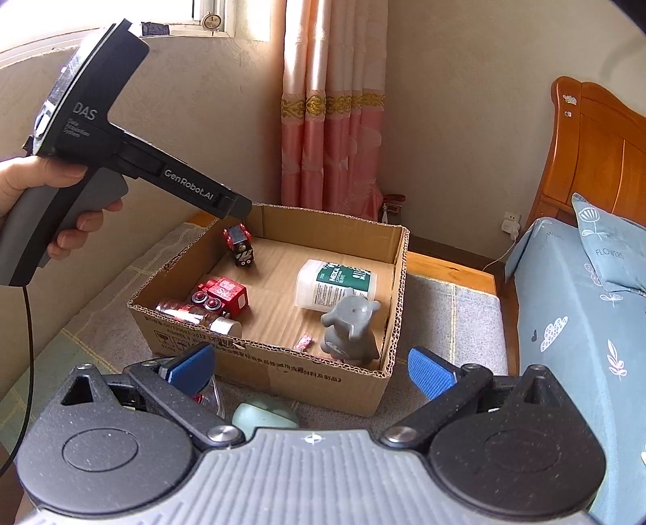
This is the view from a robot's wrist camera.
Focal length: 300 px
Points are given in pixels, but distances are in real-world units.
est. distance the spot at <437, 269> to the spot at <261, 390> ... 33 cm
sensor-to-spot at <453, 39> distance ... 85 cm
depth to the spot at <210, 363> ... 12 cm
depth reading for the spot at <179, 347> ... 27 cm
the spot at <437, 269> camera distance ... 45 cm
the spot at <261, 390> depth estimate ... 28 cm
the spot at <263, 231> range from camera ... 47 cm
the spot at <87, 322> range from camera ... 33 cm
